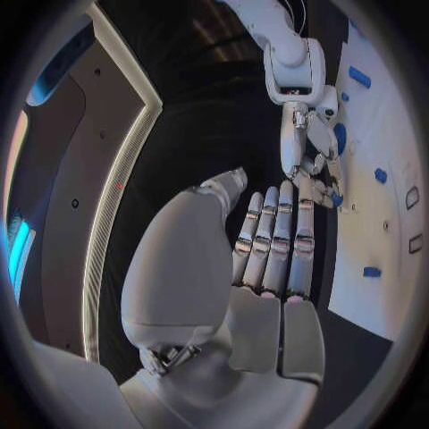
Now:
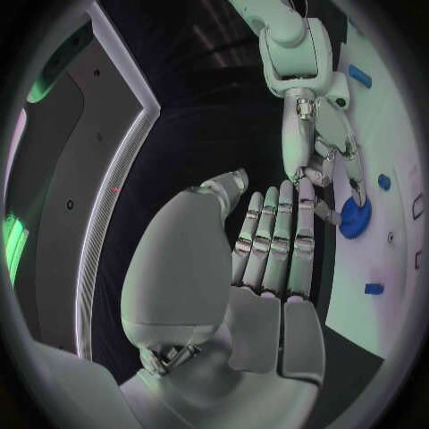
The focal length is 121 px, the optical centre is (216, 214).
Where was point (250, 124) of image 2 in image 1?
[253, 118]
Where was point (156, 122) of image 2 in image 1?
[159, 118]
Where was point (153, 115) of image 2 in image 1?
[155, 111]
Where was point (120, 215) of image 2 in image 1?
[125, 212]
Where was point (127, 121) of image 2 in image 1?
[129, 119]
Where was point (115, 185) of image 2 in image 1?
[120, 182]
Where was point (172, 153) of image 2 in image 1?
[176, 148]
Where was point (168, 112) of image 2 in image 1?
[170, 107]
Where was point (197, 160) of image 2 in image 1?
[200, 155]
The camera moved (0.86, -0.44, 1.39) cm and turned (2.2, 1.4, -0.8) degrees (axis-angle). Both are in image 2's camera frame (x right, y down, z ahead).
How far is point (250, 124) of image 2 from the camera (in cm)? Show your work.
Same point in image 1: (253, 118)
Lens distortion: too large to triangulate
Depth by eye ≈ 76.1 cm
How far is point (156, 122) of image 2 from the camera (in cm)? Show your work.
Same point in image 1: (159, 118)
Lens distortion: too large to triangulate
Depth by eye ≈ 123.7 cm
